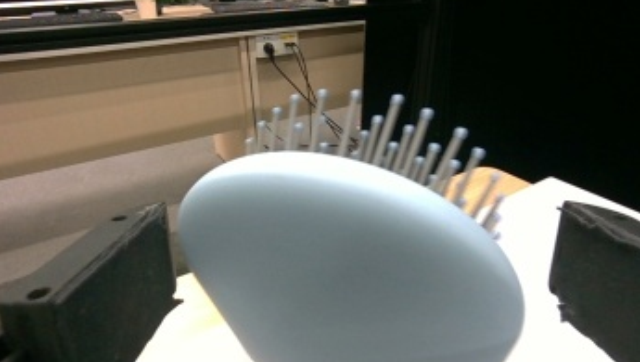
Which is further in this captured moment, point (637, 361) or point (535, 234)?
point (535, 234)

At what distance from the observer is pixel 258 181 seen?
0.072 m

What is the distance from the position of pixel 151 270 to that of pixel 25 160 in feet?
5.118

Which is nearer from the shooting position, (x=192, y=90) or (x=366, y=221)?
(x=366, y=221)

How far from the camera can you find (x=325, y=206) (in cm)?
7.0

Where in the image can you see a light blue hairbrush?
(345, 271)

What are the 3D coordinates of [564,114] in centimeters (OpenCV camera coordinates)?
(66.0, -18.0, 106.5)

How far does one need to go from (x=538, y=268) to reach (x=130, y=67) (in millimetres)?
1406

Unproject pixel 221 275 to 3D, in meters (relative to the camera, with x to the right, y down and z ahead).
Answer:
(-0.022, 0.021, 0.090)

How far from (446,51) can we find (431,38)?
0.066 meters

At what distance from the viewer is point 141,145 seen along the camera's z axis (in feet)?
4.968

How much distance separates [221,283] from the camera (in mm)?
92

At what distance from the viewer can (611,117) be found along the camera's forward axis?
97.2cm

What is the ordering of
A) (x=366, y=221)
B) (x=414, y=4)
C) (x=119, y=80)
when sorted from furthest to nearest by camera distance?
1. (x=119, y=80)
2. (x=414, y=4)
3. (x=366, y=221)

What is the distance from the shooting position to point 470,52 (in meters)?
1.252

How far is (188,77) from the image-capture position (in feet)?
4.922

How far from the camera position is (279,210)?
73mm

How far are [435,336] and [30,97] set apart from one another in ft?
5.047
